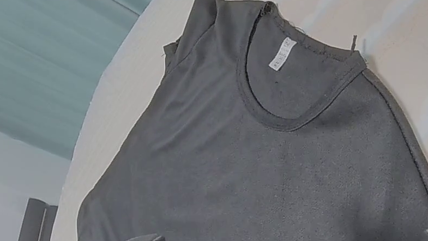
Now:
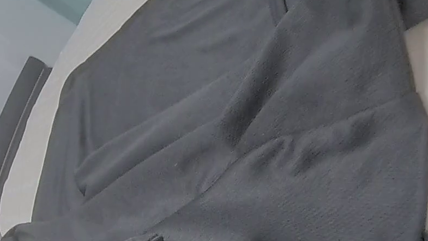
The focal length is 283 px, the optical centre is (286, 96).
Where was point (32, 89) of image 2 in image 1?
[40, 230]
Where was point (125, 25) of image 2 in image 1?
[123, 147]
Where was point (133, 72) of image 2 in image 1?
[144, 185]
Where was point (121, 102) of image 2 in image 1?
[141, 212]
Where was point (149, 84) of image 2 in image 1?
[162, 190]
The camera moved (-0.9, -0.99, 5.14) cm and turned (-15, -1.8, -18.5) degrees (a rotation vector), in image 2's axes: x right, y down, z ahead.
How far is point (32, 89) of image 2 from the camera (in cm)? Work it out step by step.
Match in image 1: (40, 230)
Lens distortion: too large to triangulate
Depth ≈ 175.8 cm
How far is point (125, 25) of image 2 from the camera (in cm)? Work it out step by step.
Match in image 1: (123, 147)
Lens distortion: too large to triangulate
Depth ≈ 43.9 cm
